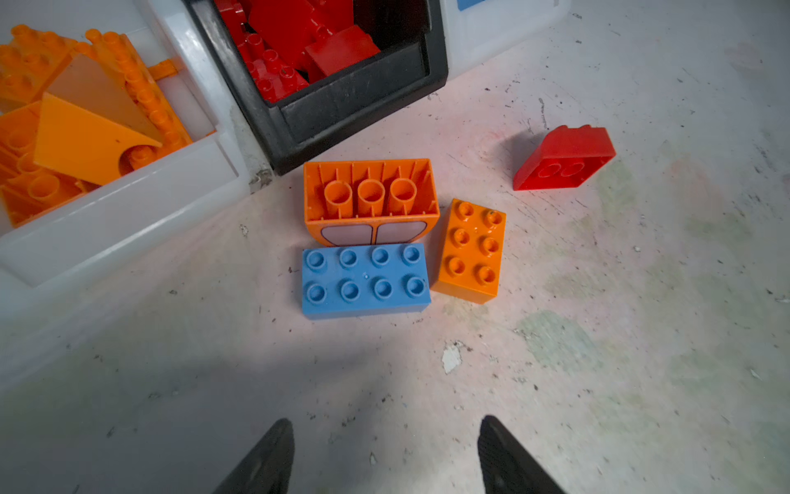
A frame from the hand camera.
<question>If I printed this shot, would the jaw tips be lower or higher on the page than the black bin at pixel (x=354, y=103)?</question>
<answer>In the shot, the jaw tips appear lower than the black bin at pixel (x=354, y=103).</answer>
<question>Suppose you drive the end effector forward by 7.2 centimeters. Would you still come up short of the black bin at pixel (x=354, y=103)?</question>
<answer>Yes</answer>
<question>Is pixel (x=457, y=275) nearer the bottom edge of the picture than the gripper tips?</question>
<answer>No.</answer>
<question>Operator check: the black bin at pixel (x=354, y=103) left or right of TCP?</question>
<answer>I'm going with left.</answer>
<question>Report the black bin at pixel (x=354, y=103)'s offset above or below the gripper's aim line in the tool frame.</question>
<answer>You'd move 9.3 centimeters up.</answer>
